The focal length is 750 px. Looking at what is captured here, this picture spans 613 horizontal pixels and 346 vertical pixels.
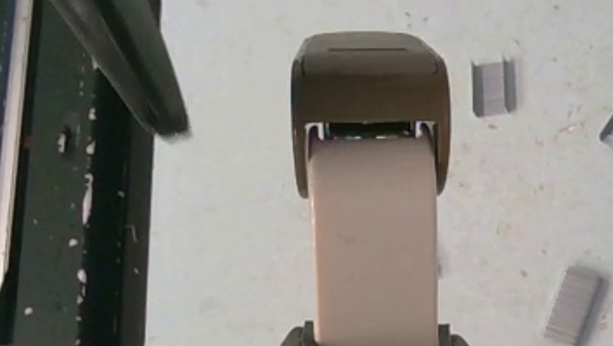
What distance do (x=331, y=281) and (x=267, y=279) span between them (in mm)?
187

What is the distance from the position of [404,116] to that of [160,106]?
0.134ft

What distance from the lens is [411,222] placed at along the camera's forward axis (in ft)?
0.411

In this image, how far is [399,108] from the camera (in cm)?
13.0

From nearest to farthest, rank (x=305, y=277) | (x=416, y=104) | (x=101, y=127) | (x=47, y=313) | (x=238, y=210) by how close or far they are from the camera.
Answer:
(x=416, y=104), (x=305, y=277), (x=238, y=210), (x=47, y=313), (x=101, y=127)

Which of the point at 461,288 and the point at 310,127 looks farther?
the point at 461,288

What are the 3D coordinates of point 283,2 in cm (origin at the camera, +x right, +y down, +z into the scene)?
(-0.9, -7.6, 35.2)

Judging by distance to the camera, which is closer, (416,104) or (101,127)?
(416,104)

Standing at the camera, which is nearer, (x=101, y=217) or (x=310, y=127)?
(x=310, y=127)

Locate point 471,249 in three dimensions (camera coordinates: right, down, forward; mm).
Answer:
(62, 29, 275)

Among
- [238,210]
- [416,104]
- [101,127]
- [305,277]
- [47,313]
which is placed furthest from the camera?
[101,127]

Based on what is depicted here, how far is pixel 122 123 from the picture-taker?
38.1 centimetres

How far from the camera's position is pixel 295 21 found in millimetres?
346

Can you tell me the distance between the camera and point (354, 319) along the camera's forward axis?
0.126m

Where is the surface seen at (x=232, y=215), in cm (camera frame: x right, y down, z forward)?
(-3.1, 1.9, 32.8)

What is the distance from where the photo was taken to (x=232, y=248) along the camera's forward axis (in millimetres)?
323

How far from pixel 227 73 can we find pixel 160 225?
0.076 metres

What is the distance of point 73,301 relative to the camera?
1.148ft

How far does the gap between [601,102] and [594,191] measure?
0.112ft

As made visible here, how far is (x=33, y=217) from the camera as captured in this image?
377mm

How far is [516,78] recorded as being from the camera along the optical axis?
289 millimetres
